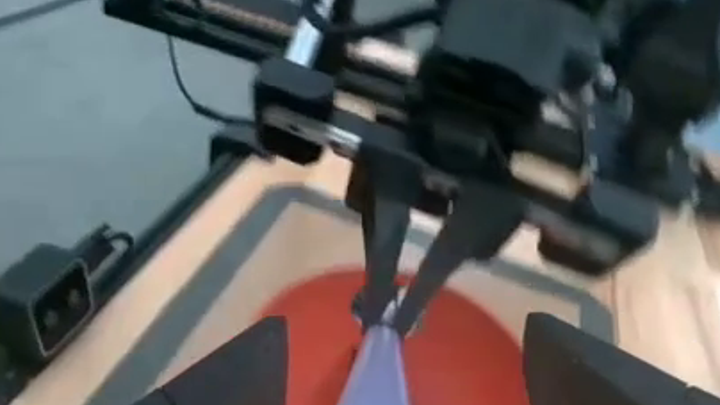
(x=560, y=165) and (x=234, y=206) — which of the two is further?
(x=560, y=165)

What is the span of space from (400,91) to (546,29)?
0.476 metres

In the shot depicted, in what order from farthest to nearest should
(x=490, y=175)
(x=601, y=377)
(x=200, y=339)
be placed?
(x=200, y=339), (x=490, y=175), (x=601, y=377)

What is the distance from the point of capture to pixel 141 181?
1.889 m

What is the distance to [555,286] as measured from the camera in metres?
0.465

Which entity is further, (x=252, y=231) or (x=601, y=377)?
(x=252, y=231)

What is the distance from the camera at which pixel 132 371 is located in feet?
1.053

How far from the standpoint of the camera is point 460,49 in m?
0.206

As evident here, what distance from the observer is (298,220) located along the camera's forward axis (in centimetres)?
46.5

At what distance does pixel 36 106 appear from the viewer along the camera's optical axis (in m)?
2.133

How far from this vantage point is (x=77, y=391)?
0.304 meters

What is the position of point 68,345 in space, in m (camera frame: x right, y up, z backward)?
(-0.168, -0.082, -0.326)

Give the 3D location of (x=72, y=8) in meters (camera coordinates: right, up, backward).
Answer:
(-1.429, 0.961, -2.907)

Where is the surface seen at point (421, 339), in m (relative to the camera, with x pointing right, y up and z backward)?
(0.036, -0.081, -0.334)

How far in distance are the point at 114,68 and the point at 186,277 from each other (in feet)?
7.736

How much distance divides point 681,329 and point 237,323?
1.142ft

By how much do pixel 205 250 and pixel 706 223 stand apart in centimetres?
51.0

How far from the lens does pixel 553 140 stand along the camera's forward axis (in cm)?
64.2

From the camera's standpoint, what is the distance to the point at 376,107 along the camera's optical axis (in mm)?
664

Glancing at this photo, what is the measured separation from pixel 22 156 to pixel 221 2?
1478 millimetres

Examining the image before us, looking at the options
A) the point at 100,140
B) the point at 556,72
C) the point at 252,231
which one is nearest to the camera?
the point at 556,72

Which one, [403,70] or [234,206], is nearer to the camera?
[234,206]

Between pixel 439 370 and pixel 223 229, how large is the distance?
0.661 feet
